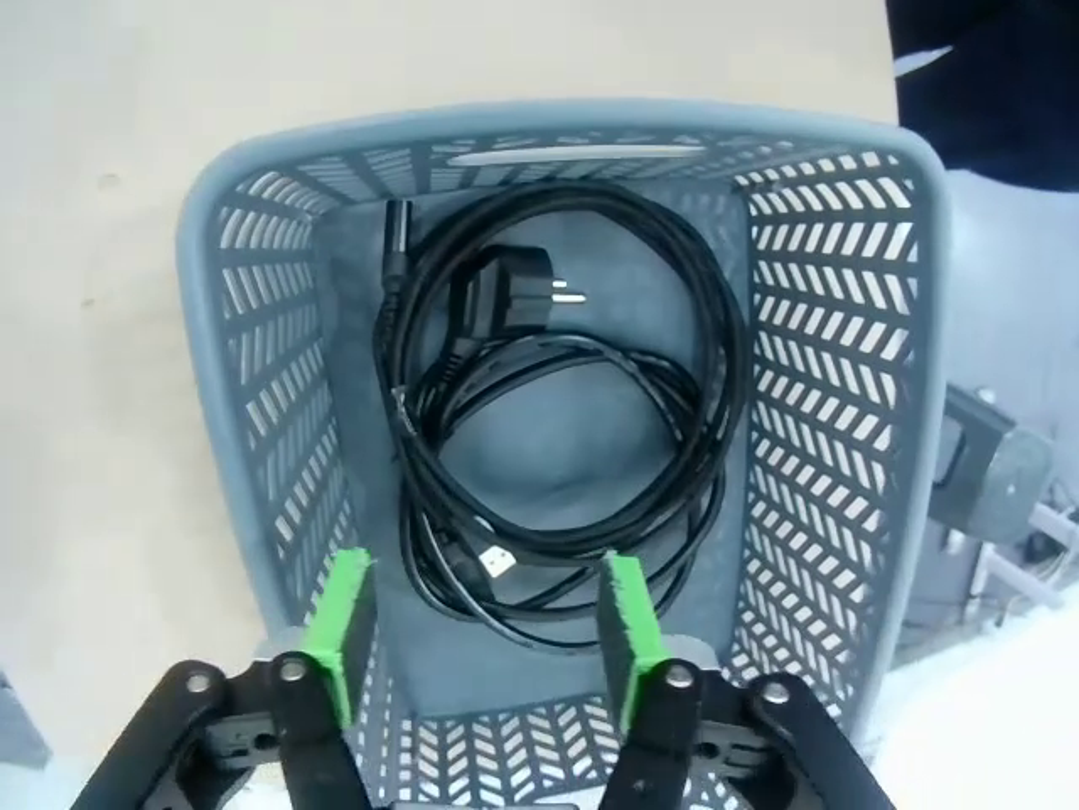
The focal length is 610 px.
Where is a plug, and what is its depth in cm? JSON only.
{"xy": [503, 296], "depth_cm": 23.2}
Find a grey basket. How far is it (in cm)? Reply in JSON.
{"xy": [818, 211], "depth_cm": 22.0}
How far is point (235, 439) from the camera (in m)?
0.14
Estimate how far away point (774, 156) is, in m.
0.19
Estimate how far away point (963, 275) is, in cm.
131.9
